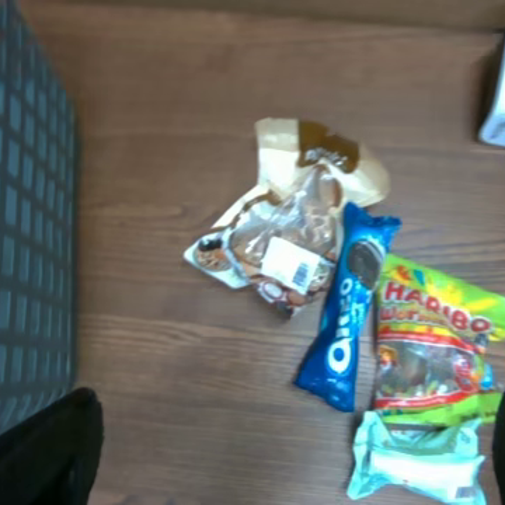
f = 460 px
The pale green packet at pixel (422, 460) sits thirty-four centimetres from the gripper's fingertips.
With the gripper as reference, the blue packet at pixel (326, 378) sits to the right.
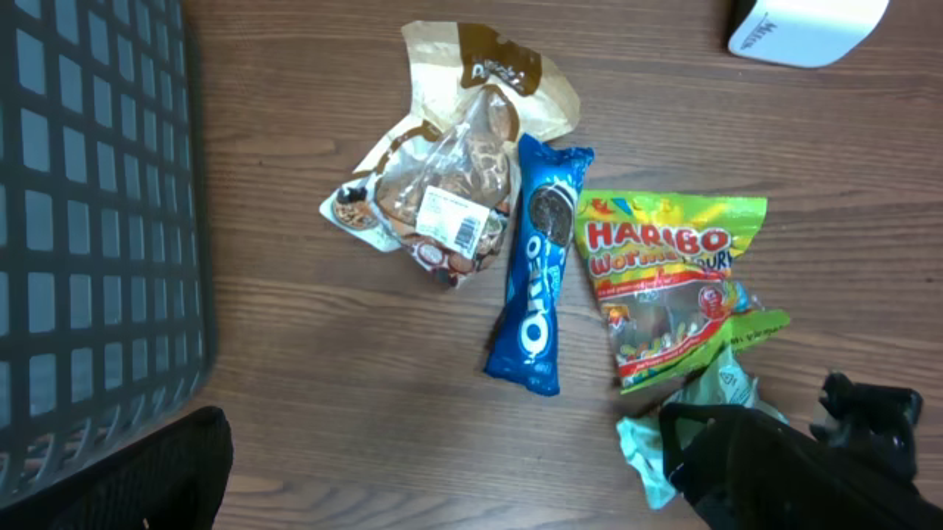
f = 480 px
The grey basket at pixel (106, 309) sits twenty-five centimetres from the gripper's fingertips.
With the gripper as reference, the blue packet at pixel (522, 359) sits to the right.
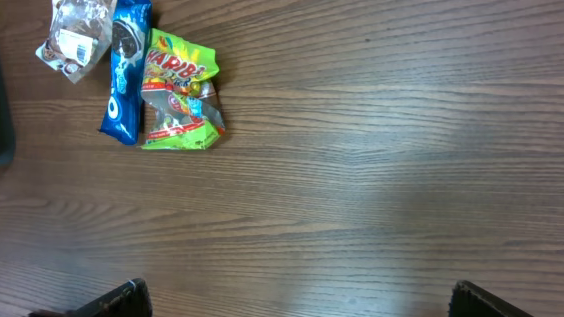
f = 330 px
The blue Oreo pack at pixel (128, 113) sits forty-three centimetres from the gripper's fingertips.
